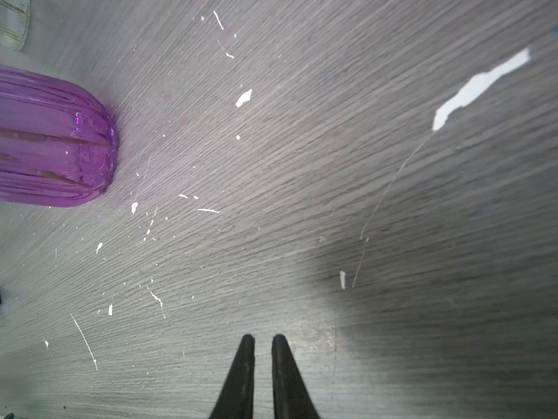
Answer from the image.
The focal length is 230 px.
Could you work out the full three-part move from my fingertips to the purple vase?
18.0cm left, then 5.1cm up, then 12.4cm forward
